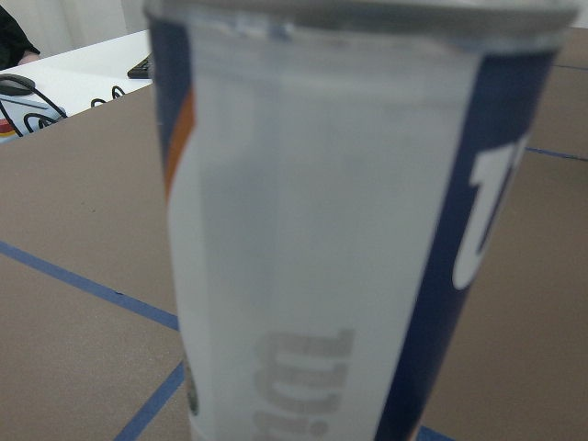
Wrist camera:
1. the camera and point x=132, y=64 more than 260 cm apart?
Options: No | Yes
No
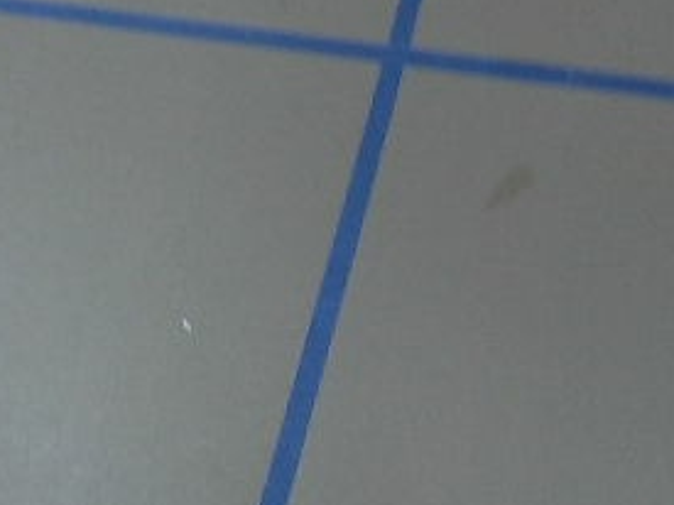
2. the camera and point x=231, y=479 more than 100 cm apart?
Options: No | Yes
No
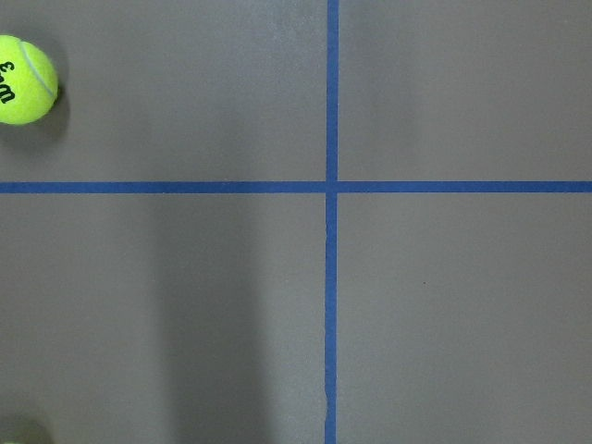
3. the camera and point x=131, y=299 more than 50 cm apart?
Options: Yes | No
No
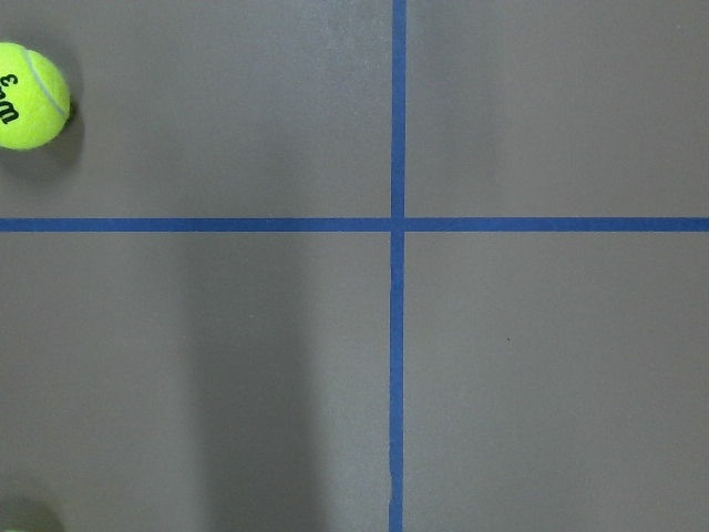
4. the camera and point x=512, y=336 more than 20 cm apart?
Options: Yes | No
Yes
